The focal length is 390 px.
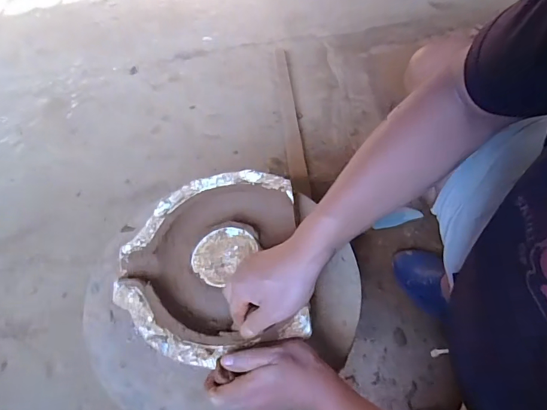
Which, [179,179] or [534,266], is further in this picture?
[179,179]

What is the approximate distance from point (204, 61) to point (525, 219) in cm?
136.7

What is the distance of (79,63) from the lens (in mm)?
1472

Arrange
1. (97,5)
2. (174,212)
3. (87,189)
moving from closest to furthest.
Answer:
(174,212) < (87,189) < (97,5)

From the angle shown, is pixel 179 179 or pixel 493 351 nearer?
pixel 493 351

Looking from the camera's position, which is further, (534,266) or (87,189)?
(87,189)

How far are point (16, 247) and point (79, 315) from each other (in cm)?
28.7

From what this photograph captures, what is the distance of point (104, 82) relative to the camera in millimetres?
1406

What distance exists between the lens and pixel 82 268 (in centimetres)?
93.1

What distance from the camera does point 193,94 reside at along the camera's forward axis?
130.9 centimetres

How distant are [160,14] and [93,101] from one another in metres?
0.558

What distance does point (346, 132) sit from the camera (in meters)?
1.153

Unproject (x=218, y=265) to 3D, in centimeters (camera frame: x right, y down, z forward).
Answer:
(-7.6, 8.4, 53.8)

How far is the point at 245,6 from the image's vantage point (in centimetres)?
164.1

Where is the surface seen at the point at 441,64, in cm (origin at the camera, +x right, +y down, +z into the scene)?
(24.1, -20.2, 55.6)

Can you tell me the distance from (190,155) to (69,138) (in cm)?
38.6

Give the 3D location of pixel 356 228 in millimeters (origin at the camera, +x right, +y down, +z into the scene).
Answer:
(91, 26, 423)

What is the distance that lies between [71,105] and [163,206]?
3.151ft

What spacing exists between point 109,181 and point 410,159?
3.102ft

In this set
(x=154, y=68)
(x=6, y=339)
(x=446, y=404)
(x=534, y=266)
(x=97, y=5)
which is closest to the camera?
(x=534, y=266)

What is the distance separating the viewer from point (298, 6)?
1.610 metres

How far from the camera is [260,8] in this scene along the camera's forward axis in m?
1.625

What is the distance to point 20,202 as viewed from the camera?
1102 mm
